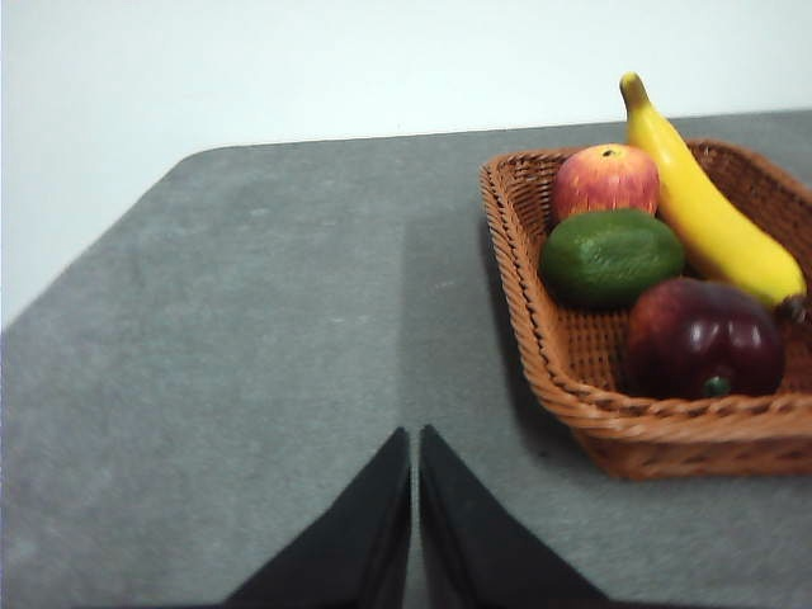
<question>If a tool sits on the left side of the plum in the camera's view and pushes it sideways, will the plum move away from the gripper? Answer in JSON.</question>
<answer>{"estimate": "yes"}</answer>
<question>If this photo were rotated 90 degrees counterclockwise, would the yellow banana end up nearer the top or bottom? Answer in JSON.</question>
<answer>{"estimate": "top"}</answer>
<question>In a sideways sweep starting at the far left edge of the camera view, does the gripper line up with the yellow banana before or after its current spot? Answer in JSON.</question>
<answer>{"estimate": "after"}</answer>
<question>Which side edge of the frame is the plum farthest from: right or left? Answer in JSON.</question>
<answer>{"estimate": "left"}</answer>
